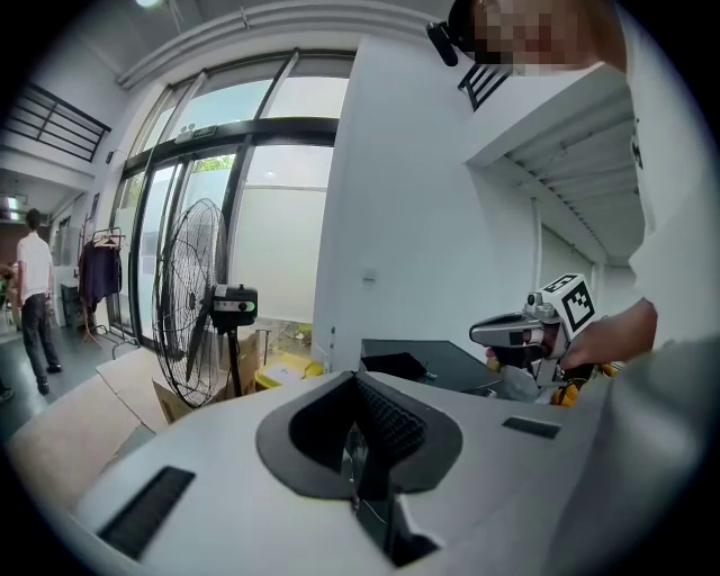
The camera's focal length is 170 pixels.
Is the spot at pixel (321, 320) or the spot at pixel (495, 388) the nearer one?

The spot at pixel (495, 388).

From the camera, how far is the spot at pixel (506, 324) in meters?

Around 0.206 m.

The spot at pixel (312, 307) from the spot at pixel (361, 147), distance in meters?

Around 1.355 m.

